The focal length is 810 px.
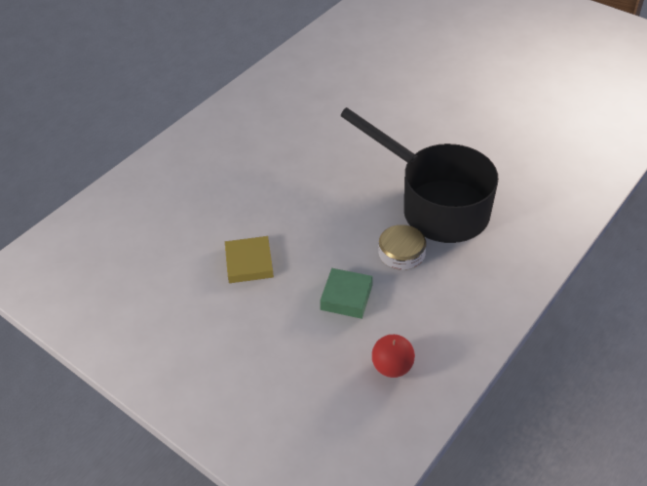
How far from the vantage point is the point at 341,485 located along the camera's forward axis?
118.3cm

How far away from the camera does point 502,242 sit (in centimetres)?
148.7

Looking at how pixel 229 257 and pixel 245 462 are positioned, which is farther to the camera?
pixel 229 257

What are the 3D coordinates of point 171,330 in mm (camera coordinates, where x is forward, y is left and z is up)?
(1375, 256, -147)

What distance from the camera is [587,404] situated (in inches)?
81.26

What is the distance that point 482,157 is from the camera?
1510mm

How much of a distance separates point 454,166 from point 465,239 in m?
0.161

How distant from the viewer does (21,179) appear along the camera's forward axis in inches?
105.32

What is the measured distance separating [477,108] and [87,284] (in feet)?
2.916

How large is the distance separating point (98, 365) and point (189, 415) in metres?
0.185

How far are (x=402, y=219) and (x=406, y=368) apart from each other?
1.175ft

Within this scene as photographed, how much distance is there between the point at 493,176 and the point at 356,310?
0.373m

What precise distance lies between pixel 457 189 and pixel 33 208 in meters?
1.554

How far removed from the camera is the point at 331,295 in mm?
1380

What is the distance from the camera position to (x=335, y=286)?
1393 mm

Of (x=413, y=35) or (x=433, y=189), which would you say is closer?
(x=433, y=189)

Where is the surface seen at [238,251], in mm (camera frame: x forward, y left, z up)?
(1462, 154, -15)

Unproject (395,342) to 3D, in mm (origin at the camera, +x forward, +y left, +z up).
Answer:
(1271, -112, -155)

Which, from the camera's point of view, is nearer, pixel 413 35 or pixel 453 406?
pixel 453 406

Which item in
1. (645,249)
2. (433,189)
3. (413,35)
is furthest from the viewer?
(645,249)

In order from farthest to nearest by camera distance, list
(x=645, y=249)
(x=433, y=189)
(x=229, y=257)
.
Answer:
(x=645, y=249) > (x=433, y=189) > (x=229, y=257)

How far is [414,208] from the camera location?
1.471m

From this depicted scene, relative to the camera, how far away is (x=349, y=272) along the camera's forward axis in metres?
1.412
